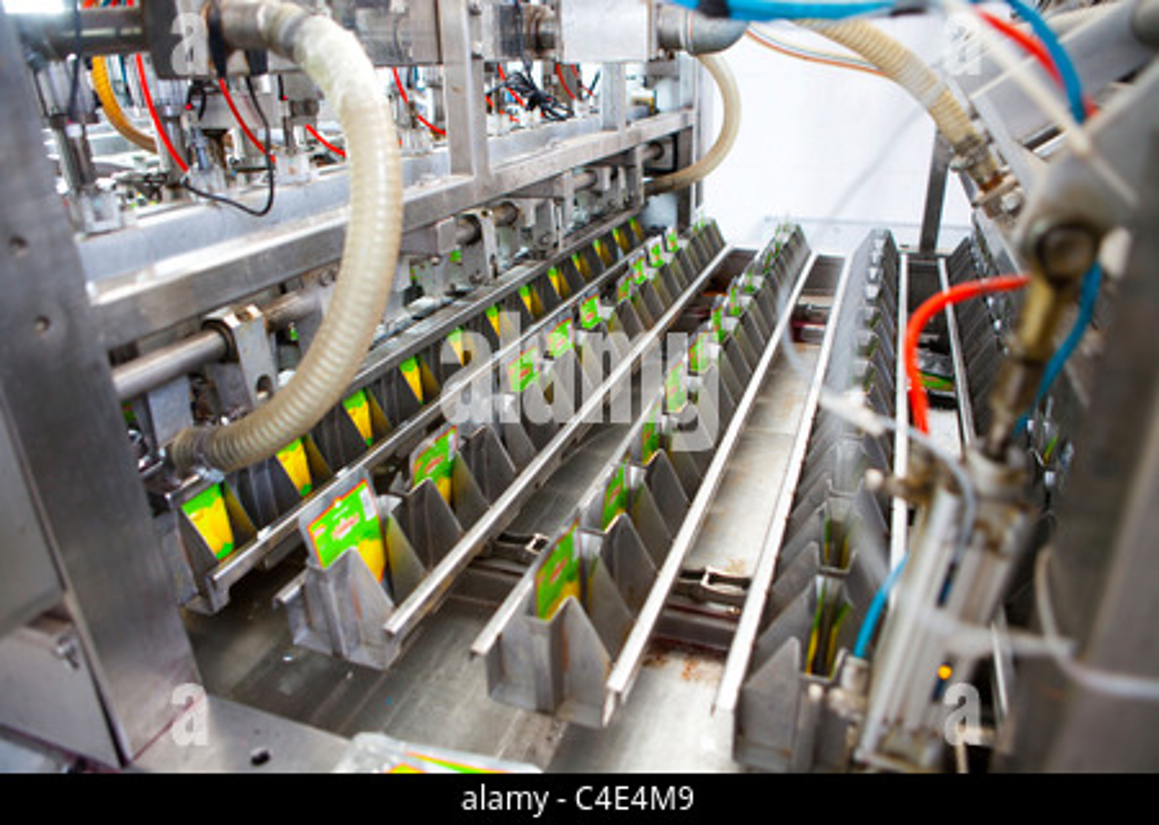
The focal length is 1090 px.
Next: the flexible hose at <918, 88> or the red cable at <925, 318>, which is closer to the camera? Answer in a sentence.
The red cable is in front.

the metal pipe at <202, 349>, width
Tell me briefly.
About 0.03m across.

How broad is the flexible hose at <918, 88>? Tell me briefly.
Around 0.04m, I'd say.

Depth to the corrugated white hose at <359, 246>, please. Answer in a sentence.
It's roughly 1.14m from the lens.

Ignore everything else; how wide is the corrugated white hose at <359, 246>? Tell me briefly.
Approximately 0.06m.

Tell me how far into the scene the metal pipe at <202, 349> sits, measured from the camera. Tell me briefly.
Depth: 1.26m.

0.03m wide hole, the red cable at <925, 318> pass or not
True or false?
true

